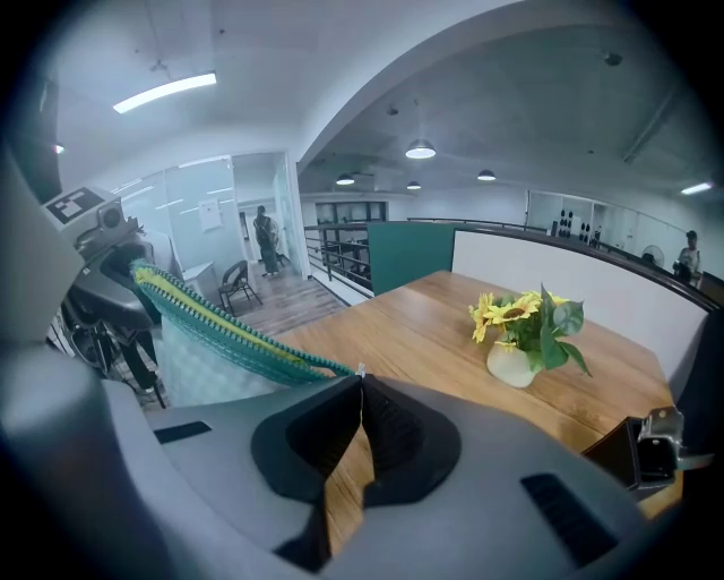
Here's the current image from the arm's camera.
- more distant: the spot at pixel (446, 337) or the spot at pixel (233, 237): The spot at pixel (233, 237).
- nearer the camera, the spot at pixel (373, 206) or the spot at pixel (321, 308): The spot at pixel (321, 308).
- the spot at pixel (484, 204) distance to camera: 13.8 ft.
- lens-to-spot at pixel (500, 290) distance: 1.9 ft.
